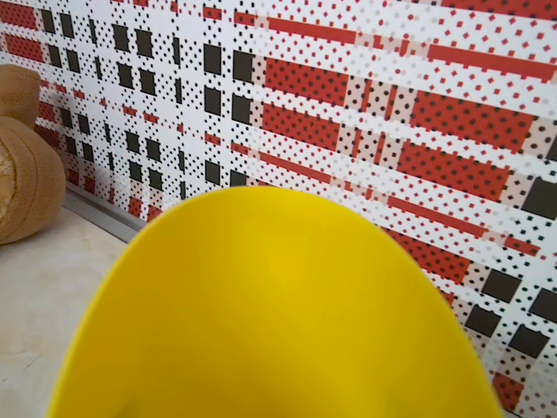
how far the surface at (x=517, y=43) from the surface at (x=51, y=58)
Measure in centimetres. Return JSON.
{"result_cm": 45.0}
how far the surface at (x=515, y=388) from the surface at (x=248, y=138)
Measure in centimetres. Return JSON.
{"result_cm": 28.0}
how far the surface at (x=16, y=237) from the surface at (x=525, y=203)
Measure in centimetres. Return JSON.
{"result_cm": 40.7}
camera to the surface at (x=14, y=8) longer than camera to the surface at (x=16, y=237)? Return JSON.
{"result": true}
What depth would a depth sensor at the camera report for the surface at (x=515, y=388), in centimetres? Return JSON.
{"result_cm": 30.3}
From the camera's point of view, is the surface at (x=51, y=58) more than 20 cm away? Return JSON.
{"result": true}
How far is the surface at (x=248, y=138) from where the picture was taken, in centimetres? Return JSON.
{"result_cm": 34.0}
